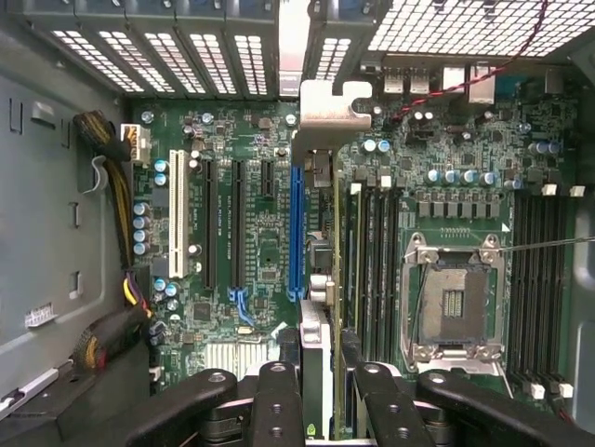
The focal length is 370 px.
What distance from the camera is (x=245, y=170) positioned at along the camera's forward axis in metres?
0.26

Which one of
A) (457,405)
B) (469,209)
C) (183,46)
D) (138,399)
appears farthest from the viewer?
(469,209)

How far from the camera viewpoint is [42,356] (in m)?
0.17

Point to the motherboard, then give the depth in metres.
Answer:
(251, 280), 0.262 metres

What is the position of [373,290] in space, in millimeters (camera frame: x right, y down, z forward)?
(55, 44, 262)

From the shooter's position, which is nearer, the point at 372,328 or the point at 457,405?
the point at 457,405

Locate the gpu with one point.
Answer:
(317, 242)

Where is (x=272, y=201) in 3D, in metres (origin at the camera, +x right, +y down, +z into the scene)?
(-0.017, -0.019, 0.260)

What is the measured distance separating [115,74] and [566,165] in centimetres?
31.2

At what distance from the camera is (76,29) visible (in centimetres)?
15.7

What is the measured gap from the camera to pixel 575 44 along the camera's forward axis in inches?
8.19

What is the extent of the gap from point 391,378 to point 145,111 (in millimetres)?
236

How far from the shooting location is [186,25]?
15.4 centimetres

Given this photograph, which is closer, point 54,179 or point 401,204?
point 54,179

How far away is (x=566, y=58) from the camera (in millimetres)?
224

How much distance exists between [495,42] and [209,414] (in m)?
0.24

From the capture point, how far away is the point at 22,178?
0.16 metres

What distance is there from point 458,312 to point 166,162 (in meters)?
0.24

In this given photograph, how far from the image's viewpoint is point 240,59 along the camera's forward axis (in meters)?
0.19
